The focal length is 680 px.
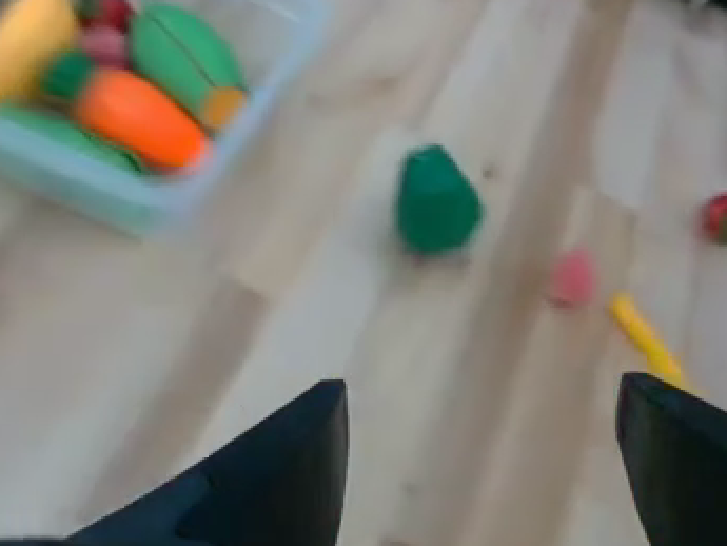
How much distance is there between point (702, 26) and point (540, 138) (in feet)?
0.844

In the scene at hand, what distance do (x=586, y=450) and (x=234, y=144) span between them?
231 mm

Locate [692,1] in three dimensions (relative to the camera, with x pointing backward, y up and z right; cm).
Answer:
(-60.5, 24.9, 30.1)

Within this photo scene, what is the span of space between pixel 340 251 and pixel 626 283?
0.179m

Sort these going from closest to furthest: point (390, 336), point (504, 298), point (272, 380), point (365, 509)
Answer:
1. point (365, 509)
2. point (272, 380)
3. point (390, 336)
4. point (504, 298)

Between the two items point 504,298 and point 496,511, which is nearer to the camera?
point 496,511

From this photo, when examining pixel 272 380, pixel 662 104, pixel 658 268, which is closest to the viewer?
pixel 272 380

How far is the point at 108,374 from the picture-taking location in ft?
1.033

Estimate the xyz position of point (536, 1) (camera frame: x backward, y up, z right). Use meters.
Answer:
(-0.548, 0.220, 0.141)

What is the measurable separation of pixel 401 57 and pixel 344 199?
13.5 centimetres

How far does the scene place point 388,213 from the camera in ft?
1.306

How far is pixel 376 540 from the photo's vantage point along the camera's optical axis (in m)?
0.300

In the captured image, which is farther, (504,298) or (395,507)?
(504,298)

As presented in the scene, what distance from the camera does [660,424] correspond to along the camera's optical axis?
0.281 feet

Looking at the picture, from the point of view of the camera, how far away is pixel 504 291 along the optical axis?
38.7cm

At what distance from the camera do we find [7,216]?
1.132 ft

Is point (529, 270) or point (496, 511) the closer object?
point (496, 511)

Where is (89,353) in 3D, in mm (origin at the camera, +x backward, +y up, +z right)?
(-318, -36, -123)

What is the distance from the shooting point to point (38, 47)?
0.360m

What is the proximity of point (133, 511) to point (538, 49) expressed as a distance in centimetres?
51.2

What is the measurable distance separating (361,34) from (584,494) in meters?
0.330

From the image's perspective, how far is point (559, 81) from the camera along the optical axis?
0.500 metres

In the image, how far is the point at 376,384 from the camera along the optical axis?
1.115ft
